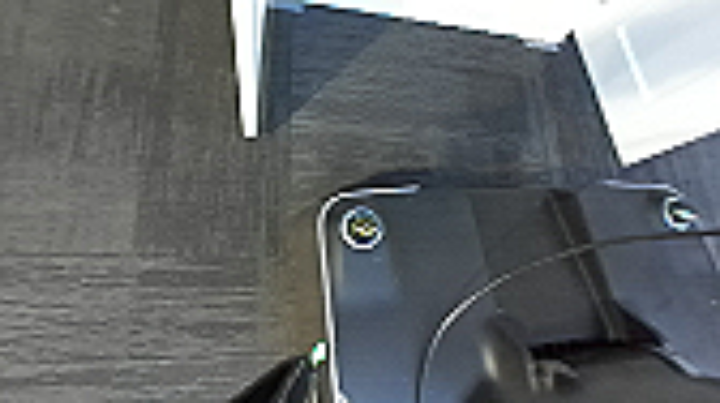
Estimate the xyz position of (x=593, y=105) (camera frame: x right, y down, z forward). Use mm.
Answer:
(649, -292, 1040)

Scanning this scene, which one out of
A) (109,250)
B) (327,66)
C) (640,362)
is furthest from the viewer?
(327,66)

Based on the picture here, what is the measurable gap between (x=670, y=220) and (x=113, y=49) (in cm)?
104.5

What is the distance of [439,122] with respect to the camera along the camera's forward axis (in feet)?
2.94

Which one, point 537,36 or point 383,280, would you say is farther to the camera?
point 537,36

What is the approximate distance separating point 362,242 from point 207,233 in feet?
1.17

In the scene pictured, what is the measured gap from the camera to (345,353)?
0.45m

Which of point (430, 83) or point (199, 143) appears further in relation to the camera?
point (430, 83)

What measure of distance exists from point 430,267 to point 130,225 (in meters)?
0.53

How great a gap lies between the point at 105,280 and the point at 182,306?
134 millimetres

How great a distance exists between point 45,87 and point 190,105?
24.9cm

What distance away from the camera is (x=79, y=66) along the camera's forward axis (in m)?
0.72

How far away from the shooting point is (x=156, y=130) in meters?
0.73

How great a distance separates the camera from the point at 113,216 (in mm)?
677

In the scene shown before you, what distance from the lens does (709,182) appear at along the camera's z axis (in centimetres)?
108.3

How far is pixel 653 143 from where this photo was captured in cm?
84.6

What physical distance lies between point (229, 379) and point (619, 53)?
1098 millimetres

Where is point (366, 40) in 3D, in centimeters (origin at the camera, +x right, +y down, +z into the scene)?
(2.7, -40.1, 89.6)

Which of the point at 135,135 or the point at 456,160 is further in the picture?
the point at 456,160

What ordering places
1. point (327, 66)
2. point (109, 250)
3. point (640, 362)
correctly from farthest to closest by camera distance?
point (327, 66), point (109, 250), point (640, 362)

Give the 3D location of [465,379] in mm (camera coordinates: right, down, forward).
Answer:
(132, 201, 461)

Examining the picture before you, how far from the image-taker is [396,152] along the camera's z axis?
84.9 centimetres

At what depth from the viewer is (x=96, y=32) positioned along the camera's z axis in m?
0.74
